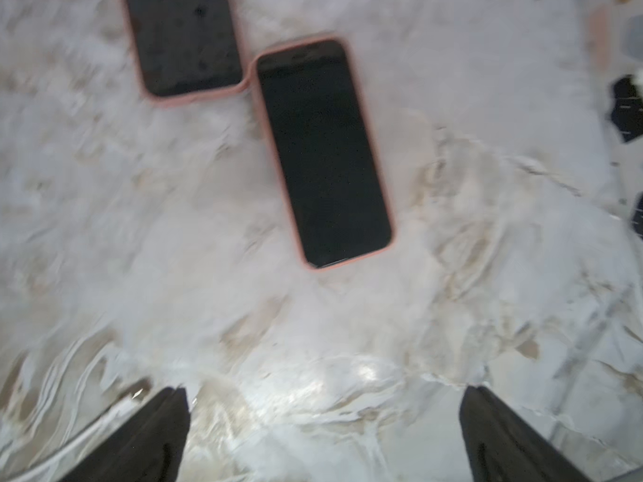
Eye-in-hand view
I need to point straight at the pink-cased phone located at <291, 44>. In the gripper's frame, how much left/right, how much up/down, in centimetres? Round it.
You'd move 3 cm to the left and 9 cm up.

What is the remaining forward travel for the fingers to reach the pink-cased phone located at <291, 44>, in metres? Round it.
Something like 0.19 m.

